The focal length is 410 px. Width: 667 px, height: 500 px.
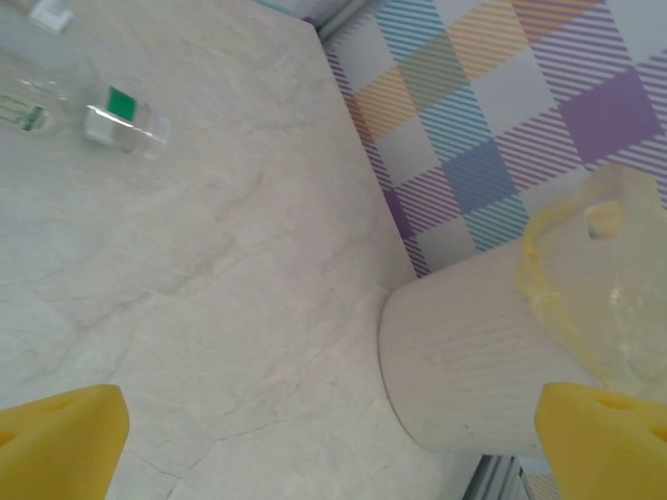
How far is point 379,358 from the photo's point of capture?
48.2 cm

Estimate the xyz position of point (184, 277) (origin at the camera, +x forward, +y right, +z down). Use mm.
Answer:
(331, -115, 21)

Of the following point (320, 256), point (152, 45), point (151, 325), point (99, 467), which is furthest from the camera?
point (320, 256)

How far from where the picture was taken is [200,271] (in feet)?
1.127

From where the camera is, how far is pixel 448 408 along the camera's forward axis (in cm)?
42.5

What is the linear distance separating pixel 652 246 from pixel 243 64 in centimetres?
44.3

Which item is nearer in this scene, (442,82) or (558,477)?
(558,477)

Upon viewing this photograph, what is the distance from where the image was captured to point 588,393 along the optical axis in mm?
82

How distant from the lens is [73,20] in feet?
1.090

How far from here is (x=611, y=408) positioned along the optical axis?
75mm

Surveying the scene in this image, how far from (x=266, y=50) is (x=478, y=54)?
11.82 inches

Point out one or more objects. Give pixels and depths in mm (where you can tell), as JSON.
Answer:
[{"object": "bin", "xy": [469, 365], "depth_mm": 405}, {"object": "clear bottle", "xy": [123, 118]}]

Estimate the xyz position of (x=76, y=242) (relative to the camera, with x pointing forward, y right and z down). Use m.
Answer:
(0.278, -0.172, -0.006)

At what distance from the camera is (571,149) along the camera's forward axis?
540 millimetres

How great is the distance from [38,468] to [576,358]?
1.217ft

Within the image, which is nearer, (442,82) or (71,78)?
(71,78)

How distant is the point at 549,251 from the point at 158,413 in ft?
1.168

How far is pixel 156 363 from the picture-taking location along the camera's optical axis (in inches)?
11.45
